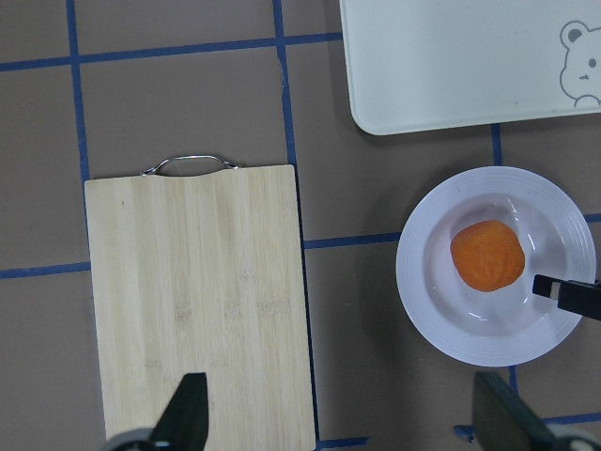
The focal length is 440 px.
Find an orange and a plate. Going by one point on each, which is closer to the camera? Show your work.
Orange: pixel (486, 253), depth ≈ 45.1 cm
Plate: pixel (508, 326), depth ≈ 50.1 cm
Comparison: 45.1 < 50.1
Answer: orange
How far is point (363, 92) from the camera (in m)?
0.51
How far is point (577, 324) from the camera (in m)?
0.52
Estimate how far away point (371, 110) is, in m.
0.51
